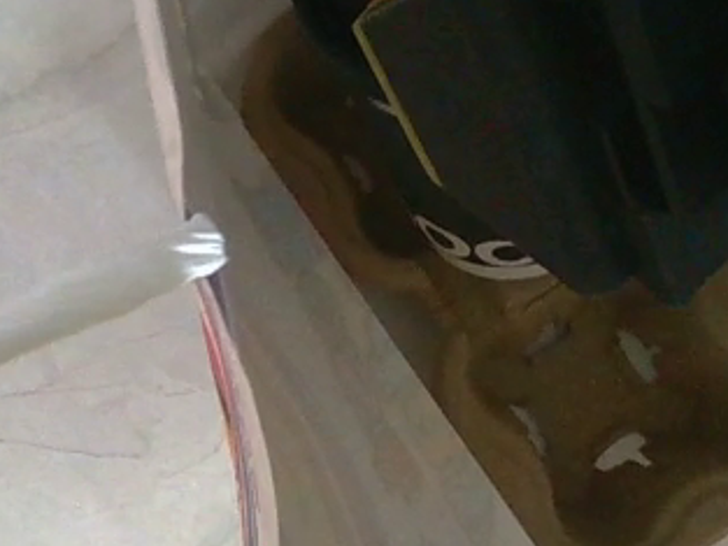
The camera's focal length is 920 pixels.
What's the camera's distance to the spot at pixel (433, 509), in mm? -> 314 mm
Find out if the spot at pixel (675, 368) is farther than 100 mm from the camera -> yep
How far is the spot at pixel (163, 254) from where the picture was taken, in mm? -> 332 mm
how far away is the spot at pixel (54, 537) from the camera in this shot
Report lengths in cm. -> 31.6 cm
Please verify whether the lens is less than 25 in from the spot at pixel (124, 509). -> yep
